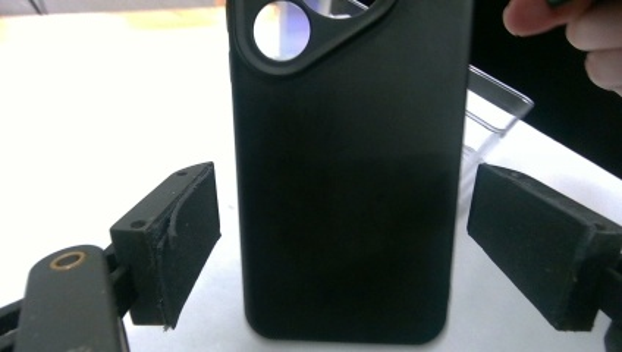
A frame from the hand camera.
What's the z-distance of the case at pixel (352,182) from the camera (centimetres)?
Approx. 10.5 cm.
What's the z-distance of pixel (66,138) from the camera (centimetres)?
Approx. 22.4 cm.
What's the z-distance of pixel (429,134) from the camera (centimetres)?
Approx. 9.3 cm.
